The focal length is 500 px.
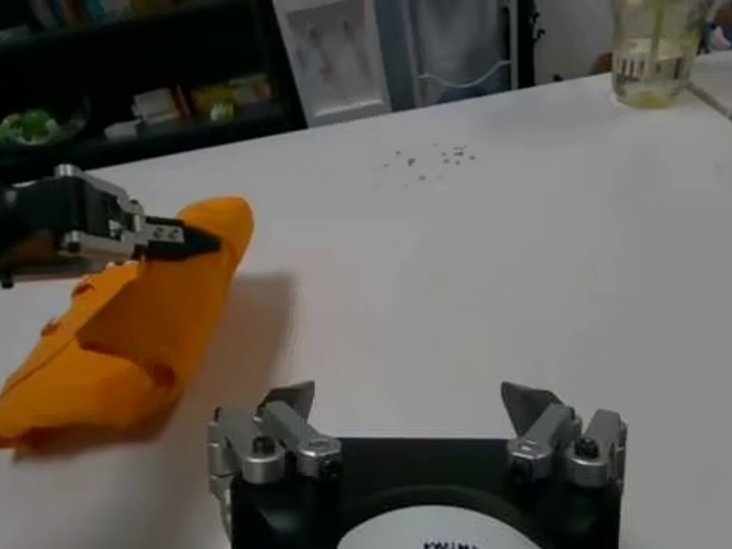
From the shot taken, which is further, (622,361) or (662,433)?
(622,361)

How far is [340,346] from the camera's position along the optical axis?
36.8 centimetres

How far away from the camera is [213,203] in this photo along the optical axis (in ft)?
1.290

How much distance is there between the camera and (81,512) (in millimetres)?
306

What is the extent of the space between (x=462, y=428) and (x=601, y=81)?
21.33 inches

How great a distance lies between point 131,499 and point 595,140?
1.725ft

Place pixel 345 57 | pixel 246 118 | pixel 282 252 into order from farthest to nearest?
pixel 246 118 > pixel 345 57 > pixel 282 252

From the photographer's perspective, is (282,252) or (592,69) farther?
(592,69)

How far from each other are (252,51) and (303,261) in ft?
5.436

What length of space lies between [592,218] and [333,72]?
1.351m

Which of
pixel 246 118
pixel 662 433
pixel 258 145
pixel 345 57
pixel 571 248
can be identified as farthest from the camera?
pixel 246 118

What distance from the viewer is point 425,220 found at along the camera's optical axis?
47.1cm

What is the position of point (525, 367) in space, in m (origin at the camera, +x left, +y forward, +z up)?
(-0.104, 0.319, -0.061)

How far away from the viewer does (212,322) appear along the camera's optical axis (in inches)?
13.83

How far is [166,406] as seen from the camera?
0.351 meters

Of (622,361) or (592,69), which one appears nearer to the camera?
(622,361)

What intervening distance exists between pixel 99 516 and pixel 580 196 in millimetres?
447

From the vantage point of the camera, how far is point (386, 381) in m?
0.334

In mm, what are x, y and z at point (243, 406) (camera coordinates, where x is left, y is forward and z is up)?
(84, 342, -91)

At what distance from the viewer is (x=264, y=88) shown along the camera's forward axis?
6.057ft

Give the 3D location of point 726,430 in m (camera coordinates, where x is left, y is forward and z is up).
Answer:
(-0.197, 0.259, -0.085)

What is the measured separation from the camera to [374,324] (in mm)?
379

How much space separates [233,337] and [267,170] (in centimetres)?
28.7
